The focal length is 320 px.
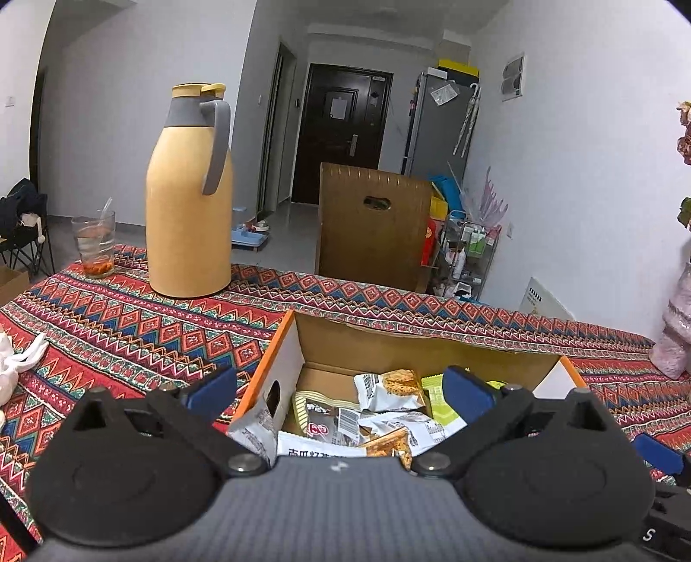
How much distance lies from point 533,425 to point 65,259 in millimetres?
3016

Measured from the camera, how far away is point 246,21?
1.868 metres

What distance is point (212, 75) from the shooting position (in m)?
2.076

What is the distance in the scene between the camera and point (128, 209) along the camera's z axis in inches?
103.12

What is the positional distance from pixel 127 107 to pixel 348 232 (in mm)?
2755

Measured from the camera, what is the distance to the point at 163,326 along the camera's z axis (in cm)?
37.3

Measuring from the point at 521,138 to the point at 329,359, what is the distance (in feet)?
6.368

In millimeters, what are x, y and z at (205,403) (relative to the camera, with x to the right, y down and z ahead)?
(-50, 43, 107)

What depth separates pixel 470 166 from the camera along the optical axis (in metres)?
2.516

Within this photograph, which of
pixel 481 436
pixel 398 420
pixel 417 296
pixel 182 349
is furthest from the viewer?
pixel 417 296

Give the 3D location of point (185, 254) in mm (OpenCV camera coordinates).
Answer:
(-220, -48, 419)

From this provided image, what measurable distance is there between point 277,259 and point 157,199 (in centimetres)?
225.3

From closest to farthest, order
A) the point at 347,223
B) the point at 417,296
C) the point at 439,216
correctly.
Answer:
the point at 417,296 < the point at 347,223 < the point at 439,216

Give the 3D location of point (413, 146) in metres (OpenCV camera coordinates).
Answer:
(0.654, -1.277, 2.655)

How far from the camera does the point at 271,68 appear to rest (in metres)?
2.636

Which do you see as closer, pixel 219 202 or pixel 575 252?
pixel 219 202

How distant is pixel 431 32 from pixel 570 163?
3273 mm

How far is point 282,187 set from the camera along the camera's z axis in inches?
167.57

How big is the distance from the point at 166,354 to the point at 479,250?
5.913 ft

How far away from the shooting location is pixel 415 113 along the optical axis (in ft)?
8.384

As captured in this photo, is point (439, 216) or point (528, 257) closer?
point (528, 257)

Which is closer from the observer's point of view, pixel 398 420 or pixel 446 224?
pixel 398 420

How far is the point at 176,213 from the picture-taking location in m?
0.391
